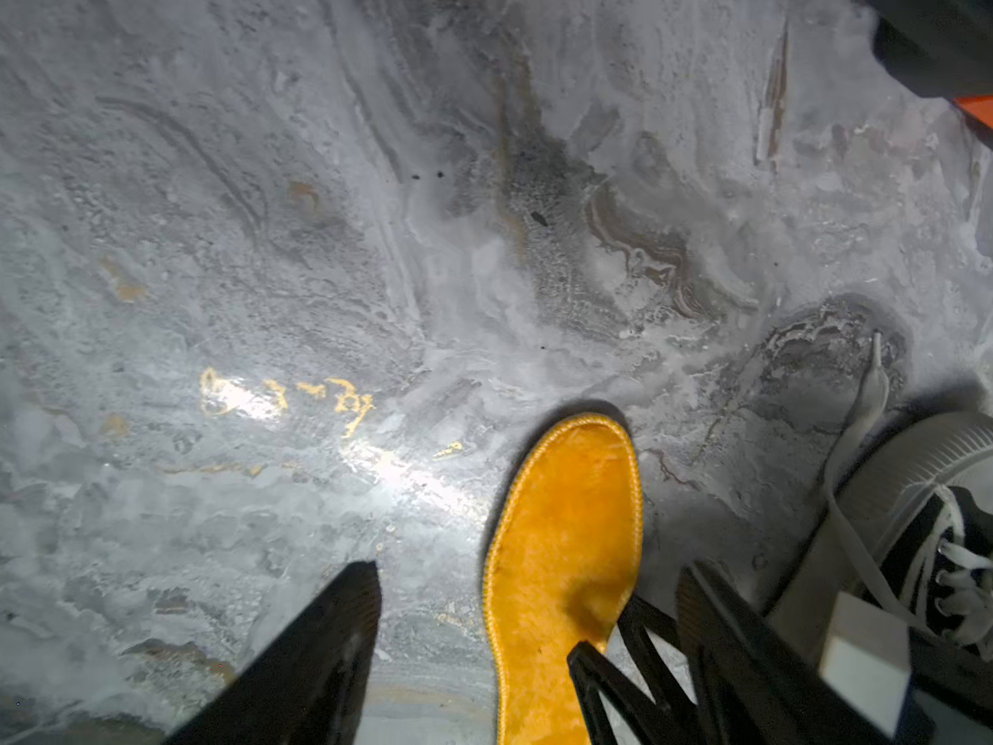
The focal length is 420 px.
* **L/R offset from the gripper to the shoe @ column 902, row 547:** 21 cm to the right
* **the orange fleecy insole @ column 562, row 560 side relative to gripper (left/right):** Right
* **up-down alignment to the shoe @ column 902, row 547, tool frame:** 11 cm down
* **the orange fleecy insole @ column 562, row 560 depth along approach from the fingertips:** 8 cm
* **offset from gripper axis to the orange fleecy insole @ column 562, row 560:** 2 cm to the right / 9 cm down
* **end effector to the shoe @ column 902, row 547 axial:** 10 cm
